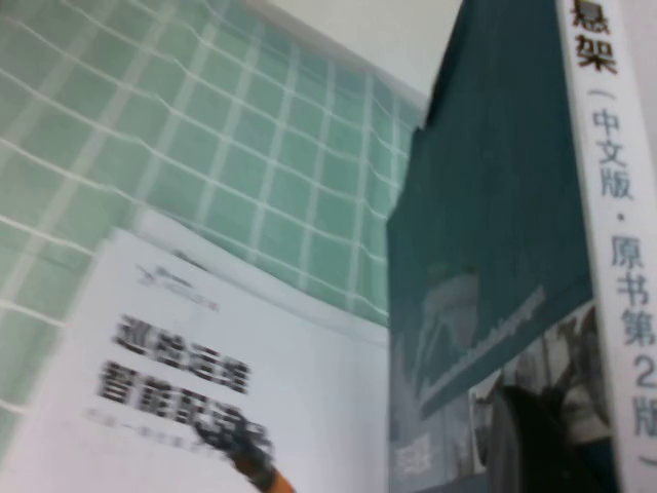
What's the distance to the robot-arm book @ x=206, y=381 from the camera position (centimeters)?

32

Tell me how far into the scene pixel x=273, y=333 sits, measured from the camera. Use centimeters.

36

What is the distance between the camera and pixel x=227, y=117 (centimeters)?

44

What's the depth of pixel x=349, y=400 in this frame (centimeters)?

37

